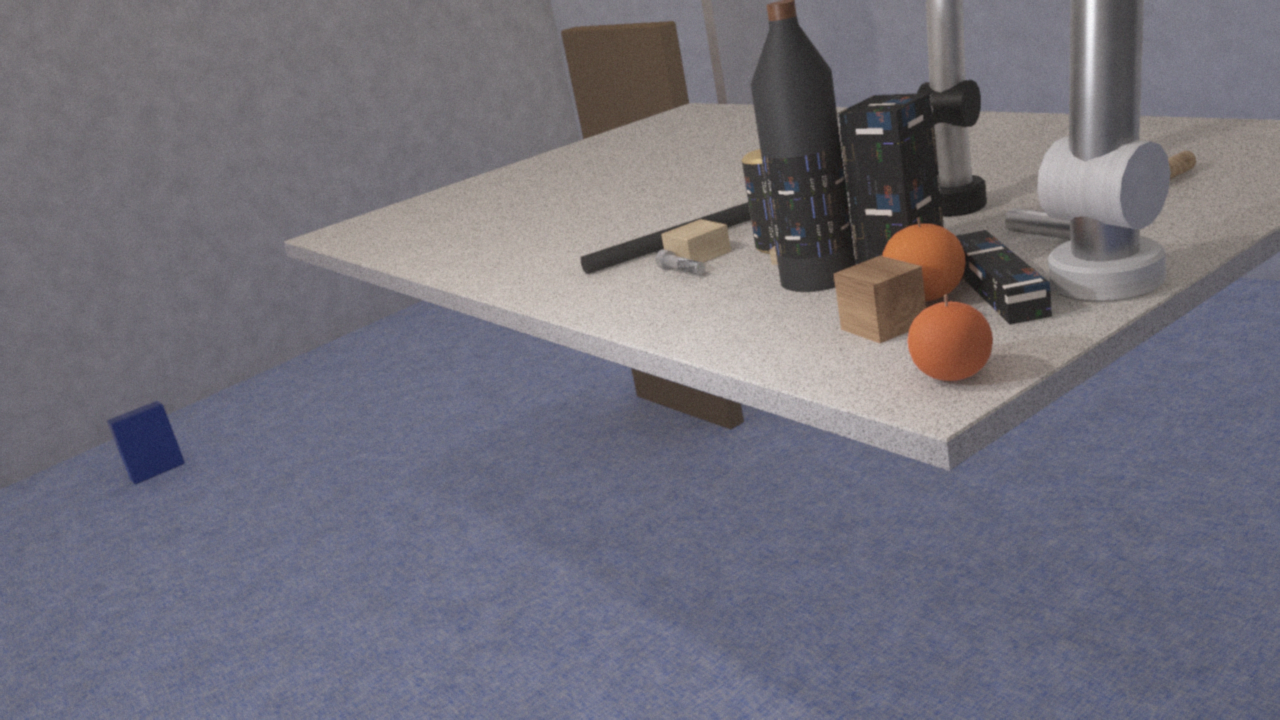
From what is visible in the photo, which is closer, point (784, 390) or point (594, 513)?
point (784, 390)

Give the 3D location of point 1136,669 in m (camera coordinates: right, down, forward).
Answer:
(0.842, 0.525, 1.954)

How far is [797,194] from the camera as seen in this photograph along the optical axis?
4.105ft

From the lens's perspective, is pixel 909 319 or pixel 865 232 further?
pixel 865 232

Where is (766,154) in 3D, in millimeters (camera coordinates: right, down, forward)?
(138, -224, 1257)

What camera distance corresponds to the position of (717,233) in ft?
4.811

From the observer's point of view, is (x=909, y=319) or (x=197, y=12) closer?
(x=909, y=319)

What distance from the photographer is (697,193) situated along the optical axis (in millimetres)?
1792

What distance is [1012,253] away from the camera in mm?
1181

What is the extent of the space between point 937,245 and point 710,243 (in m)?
0.370

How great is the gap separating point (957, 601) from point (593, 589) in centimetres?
76.5

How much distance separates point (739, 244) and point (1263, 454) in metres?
1.600

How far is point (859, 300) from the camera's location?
113.1 cm

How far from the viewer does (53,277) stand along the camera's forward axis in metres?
3.693

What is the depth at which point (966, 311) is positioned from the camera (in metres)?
0.994

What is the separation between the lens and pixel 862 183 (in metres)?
1.244

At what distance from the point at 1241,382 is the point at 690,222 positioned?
1877 millimetres
